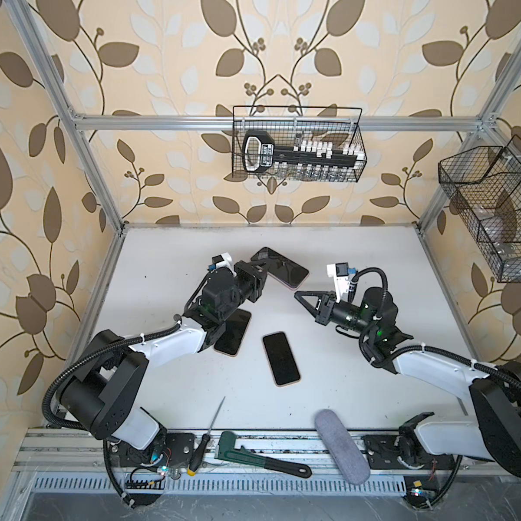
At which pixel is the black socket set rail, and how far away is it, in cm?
(260, 153), 85.1 cm
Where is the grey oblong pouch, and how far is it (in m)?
(339, 441), 0.733 m
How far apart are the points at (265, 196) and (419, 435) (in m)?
0.833
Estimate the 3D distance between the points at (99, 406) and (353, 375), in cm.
65.7
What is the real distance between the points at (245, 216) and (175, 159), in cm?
34.0
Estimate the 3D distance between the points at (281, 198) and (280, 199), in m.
0.009
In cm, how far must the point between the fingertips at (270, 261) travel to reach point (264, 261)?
1.8
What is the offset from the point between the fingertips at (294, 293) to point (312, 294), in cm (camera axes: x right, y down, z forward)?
3.9, -0.3, -3.5
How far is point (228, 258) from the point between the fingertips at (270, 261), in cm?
10.9
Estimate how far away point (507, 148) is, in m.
0.820
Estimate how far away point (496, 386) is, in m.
0.445
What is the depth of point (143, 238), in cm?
122.7
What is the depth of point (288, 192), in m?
1.140
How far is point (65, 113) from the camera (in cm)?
90.4
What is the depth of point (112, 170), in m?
1.081
